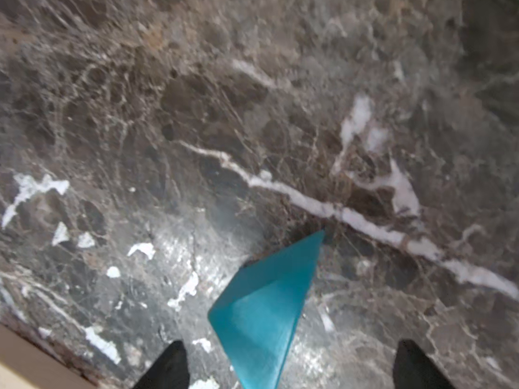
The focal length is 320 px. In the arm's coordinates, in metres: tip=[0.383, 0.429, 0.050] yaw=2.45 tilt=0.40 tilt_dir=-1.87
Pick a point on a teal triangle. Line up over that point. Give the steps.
Teal triangle: pixel (256, 310)
Where the gripper would land: (292, 355)
Gap right in the picture ≈ -0.011 m
Gap up in the picture ≈ 0.012 m
Picture right, in the arm's axes = (cos(yaw), sin(yaw)) = (cos(2.45), sin(2.45)) = (-0.770, 0.638)
Picture up, in the arm's axes = (-sin(yaw), cos(yaw)) = (-0.638, -0.770)
Move = gap right · picture right + gap up · picture up = -0.011 · (-0.770, 0.638) + 0.012 · (-0.638, -0.770) = (0.001, -0.016) m
Target = tip + move = (0.383, 0.429) + (0.001, -0.016) = (0.384, 0.413) m
Length of the move = √(0.001² + (-0.016)²) = 0.016 m
Lined up before the move (within 0.02 m)? 0.016 < 0.02, so yes
